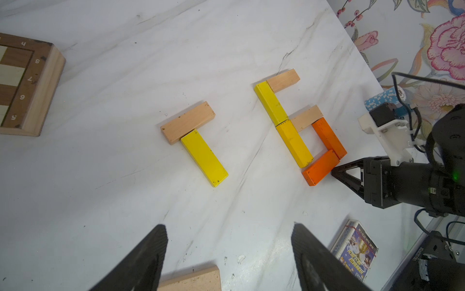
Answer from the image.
Could you estimate how far the loose beige plank at [191, 279] is from the camera?
1: 0.209 m 2: 0.117 m 3: 0.374 m
1
Could you estimate how far the spare yellow plank at [204, 157] is from the camera?
1: 0.259 m 2: 0.511 m
1
How much should the claw move across and up or down to aim at the loose beige plank at [191, 279]?
1: right by 0.049 m / down by 0.154 m 2: left by 0.049 m / down by 0.154 m 3: left by 0.049 m / up by 0.154 m 4: right by 0.049 m / up by 0.154 m
2
Horizontal alignment with the spare yellow plank at [204, 157] requires moving which way, left or right?
1: left 2: right
1
